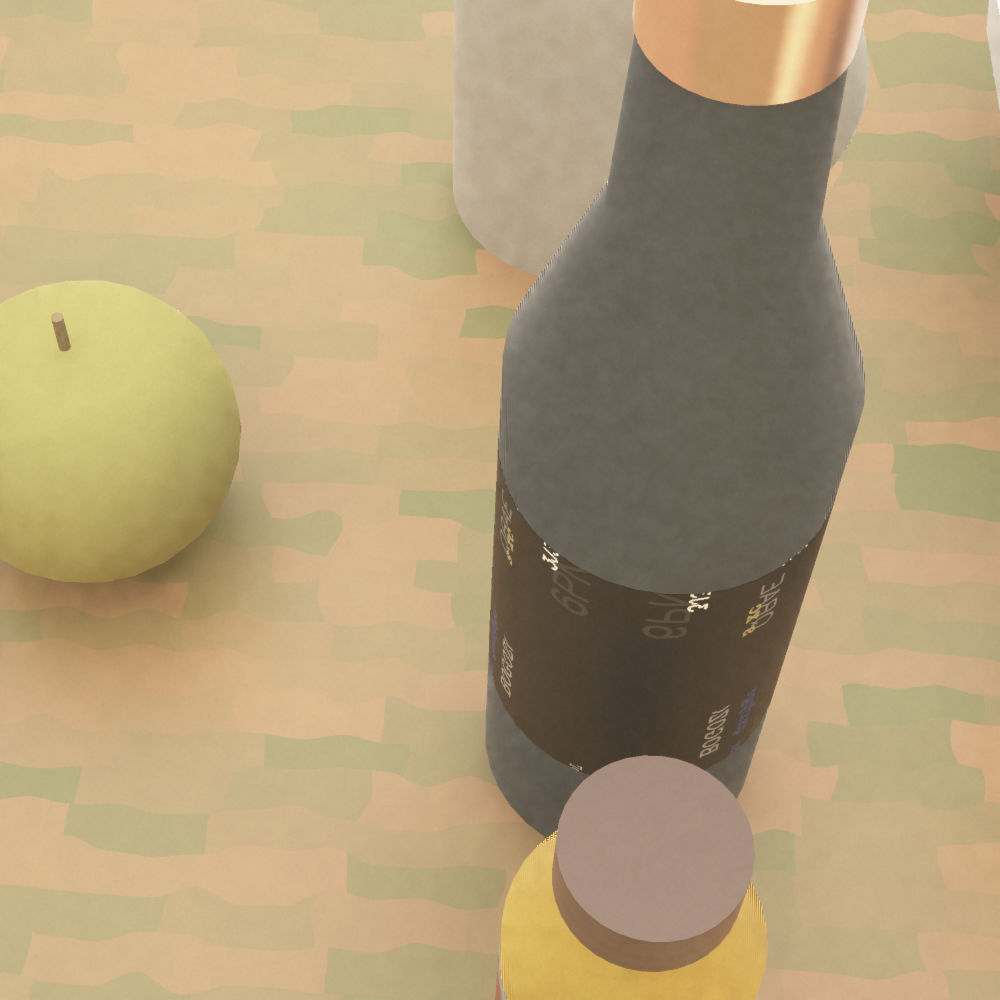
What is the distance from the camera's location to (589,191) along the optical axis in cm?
47.7

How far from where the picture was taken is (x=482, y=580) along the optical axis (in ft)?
1.498

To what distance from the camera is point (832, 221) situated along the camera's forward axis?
520 mm

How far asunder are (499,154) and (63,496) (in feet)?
0.469

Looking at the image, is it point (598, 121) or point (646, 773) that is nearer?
point (646, 773)

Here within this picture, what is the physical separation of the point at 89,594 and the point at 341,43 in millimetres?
189

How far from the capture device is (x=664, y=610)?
327 mm

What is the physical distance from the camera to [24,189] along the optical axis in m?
0.518

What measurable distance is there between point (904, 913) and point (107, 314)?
0.214 metres

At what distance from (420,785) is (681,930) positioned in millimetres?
150

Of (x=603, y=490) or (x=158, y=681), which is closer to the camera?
(x=603, y=490)

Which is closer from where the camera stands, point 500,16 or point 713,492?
point 713,492

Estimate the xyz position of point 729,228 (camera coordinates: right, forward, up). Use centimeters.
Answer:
(3.2, 26.7, 3.7)

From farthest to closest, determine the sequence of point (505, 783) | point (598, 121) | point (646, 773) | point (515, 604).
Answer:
1. point (598, 121)
2. point (505, 783)
3. point (515, 604)
4. point (646, 773)

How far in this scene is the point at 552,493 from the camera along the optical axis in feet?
1.031

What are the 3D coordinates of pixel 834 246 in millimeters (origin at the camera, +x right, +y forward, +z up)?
(89, 515, 67)

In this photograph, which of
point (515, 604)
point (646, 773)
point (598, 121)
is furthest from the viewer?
point (598, 121)

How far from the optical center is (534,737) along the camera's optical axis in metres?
0.388

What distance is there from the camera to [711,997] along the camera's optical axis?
1.005ft

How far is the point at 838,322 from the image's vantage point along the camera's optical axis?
0.299 meters

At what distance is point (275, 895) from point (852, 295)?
0.218 meters

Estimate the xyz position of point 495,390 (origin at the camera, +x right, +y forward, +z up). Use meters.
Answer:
(-0.001, 0.487, 0.028)

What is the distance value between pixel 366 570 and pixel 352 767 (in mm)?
51
